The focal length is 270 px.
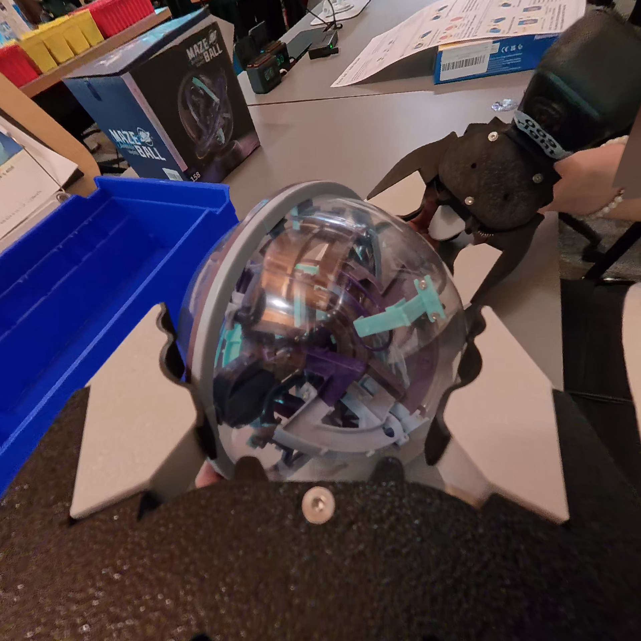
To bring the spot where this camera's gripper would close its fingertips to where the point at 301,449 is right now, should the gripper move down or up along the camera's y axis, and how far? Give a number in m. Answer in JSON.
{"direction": "down", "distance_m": 0.067}

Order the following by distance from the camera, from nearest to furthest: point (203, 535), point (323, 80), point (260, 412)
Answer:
point (203, 535) → point (260, 412) → point (323, 80)

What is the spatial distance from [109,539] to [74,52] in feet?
6.995

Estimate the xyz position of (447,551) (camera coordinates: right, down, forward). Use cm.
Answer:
(2.1, 3.8, 4.5)

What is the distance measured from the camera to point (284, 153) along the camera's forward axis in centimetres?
47.7

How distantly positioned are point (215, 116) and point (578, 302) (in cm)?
55.4

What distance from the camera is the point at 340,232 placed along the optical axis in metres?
0.122

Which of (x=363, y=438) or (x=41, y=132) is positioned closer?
(x=363, y=438)

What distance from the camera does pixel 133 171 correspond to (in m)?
0.567

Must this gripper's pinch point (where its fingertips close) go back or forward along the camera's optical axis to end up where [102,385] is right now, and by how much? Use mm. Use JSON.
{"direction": "back", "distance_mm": 73}

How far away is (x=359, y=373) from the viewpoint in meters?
0.113

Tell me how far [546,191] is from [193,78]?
0.458 metres

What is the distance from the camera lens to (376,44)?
0.663m

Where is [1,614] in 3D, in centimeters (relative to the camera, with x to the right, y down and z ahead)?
(-4.9, 4.5, 4.1)

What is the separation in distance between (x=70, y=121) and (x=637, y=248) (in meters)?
2.860

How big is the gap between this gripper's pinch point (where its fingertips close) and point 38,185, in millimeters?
373

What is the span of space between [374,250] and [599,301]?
13.03 inches

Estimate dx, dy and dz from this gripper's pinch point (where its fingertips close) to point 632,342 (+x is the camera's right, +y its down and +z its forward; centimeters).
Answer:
(30.2, 3.6, 10.7)

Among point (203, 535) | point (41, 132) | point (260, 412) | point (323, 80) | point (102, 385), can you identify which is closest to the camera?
point (203, 535)

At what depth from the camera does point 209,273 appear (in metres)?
0.107

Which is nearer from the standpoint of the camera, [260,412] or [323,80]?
[260,412]

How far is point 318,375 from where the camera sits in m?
0.109

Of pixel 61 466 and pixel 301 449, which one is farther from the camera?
pixel 301 449

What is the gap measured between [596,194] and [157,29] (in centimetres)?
60.2

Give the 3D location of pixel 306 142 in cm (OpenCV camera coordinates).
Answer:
(-2.5, -31.9, 48.1)

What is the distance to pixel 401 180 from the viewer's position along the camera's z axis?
19.9cm

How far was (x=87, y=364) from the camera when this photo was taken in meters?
0.179
